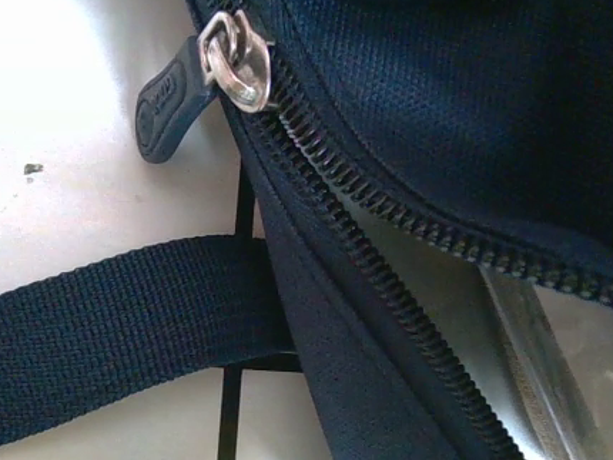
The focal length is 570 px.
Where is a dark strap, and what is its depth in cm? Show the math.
Position in the image: (46, 366)
Opposite edges: (14, 291), (62, 423)
Span in pixels = √((62 - 14)² + (423 - 291)²) = 140 px
Real span ≈ 2.4 cm
Distance from the camera = focal length · real span / span in pixels = 570 · 2.4 / 140 = 9.8 cm
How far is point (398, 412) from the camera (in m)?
0.095
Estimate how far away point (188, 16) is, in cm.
11.7
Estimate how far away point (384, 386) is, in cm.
9.4
